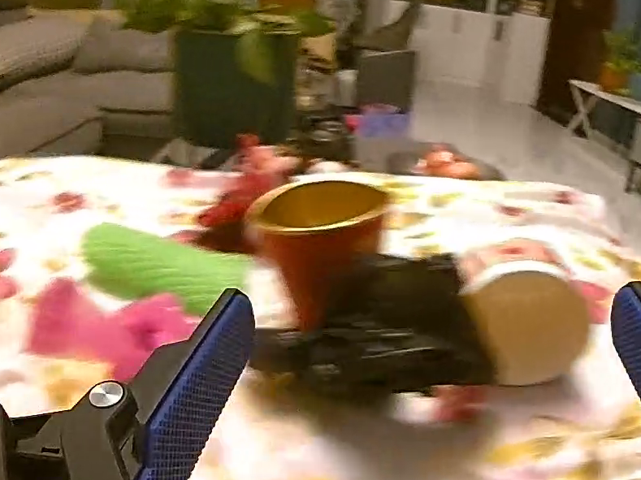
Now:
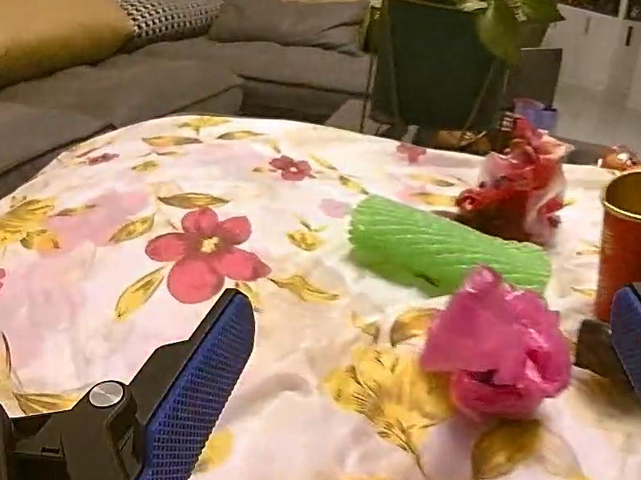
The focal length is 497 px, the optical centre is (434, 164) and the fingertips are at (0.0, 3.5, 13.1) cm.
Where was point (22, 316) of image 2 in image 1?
out of view
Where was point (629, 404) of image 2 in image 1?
[292, 404]
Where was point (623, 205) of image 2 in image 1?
[274, 218]
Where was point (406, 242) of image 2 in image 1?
[119, 260]
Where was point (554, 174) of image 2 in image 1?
[268, 187]
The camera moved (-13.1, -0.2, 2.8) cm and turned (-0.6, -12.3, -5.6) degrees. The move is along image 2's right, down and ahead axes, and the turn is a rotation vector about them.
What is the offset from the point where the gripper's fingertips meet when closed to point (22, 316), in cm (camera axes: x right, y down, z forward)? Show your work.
In image 1: out of view, so can't triangulate
Depth by eye ≈ 16.1 cm
Right of the camera ≈ -19.0 cm
Down from the camera ≈ 7.0 cm
From the fingertips = (right, down, depth) - fingertips = (-19.0, 7.0, 16.1) - (0.0, 3.5, 13.1) = (-19.0, 3.5, 3.0) cm
Is that point where the fingertips would close? no
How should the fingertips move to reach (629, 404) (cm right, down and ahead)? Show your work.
In image 1: (292, 404)
Lens distortion: too large to triangulate
Depth by eye ≈ 21.1 cm
Right of the camera ≈ 9.6 cm
Down from the camera ≈ 11.9 cm
From the fingertips = (right, down, depth) - fingertips = (9.6, 11.9, 21.1) - (0.0, 3.5, 13.1) = (9.6, 8.4, 8.0) cm
Is that point where the fingertips would close? no
